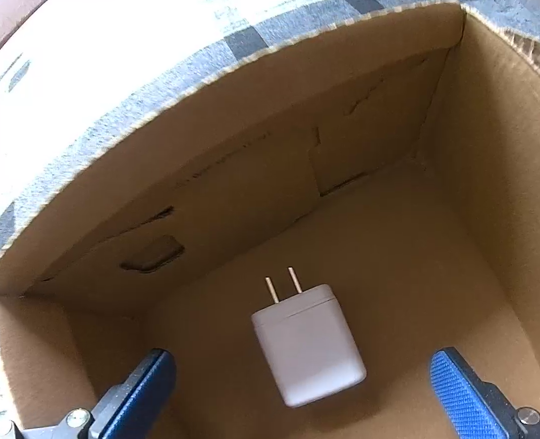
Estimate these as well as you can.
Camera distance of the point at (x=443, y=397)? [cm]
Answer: 8.4cm
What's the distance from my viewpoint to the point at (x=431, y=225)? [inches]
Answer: 6.3in
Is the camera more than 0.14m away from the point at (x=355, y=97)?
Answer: No
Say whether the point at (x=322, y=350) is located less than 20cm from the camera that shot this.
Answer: Yes
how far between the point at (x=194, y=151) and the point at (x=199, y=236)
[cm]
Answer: 5.6cm
